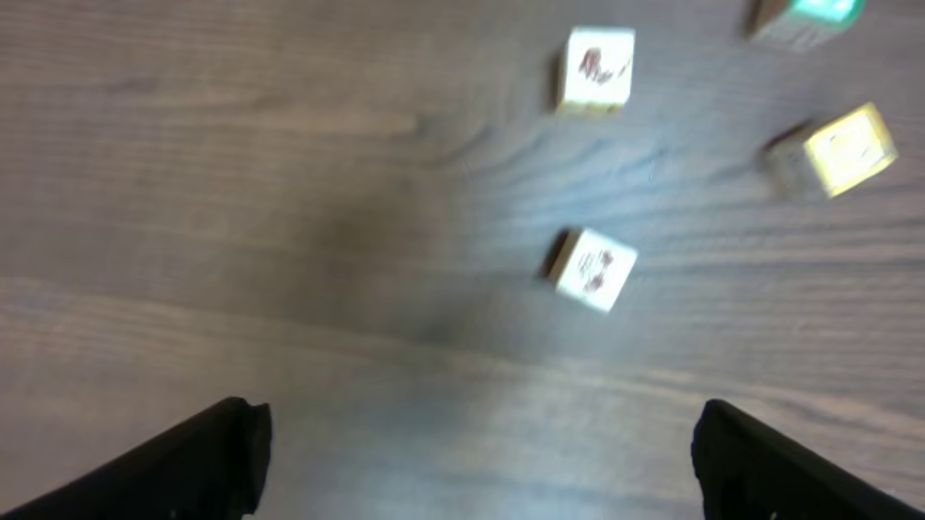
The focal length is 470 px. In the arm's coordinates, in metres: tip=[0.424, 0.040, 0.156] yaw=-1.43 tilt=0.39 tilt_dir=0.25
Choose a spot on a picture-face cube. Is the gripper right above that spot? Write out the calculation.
Picture-face cube: at (840, 152)
Going straight down, the gripper lands at: (475, 302)
Gap right in the picture ≈ 0.167 m
Gap up in the picture ≈ 0.077 m
Picture right, in the arm's axes = (cos(yaw), sin(yaw)) = (cos(-1.43), sin(-1.43)) = (0.140, -0.990)
Picture up, in the arm's axes = (-sin(yaw), cos(yaw)) = (0.990, 0.140)
Move = gap right · picture right + gap up · picture up = 0.167 · (0.140, -0.990) + 0.077 · (0.990, 0.140) = (0.100, -0.155) m
New position = tip + move = (0.424, 0.040) + (0.100, -0.155) = (0.524, -0.115) m
Distance to move = √(0.100² + (-0.155)²) = 0.184 m
Lined up (within 0.02 m)? 0.184 ≥ 0.02, so no
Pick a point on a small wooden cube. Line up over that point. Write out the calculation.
Small wooden cube: at (596, 260)
Going straight down, the gripper lands at: (475, 302)
Gap right in the picture ≈ 0.057 m
Gap up in the picture ≈ 0.026 m
Picture right, in the arm's axes = (cos(yaw), sin(yaw)) = (cos(-1.43), sin(-1.43)) = (0.140, -0.990)
Picture up, in the arm's axes = (-sin(yaw), cos(yaw)) = (0.990, 0.140)
Move = gap right · picture right + gap up · picture up = 0.057 · (0.140, -0.990) + 0.026 · (0.990, 0.140) = (0.034, -0.053) m
New position = tip + move = (0.424, 0.040) + (0.034, -0.053) = (0.458, -0.013) m
Distance to move = √(0.034² + (-0.053)²) = 0.063 m
Lined up to begin with (within 0.02 m)? 0.063 ≥ 0.02, so no
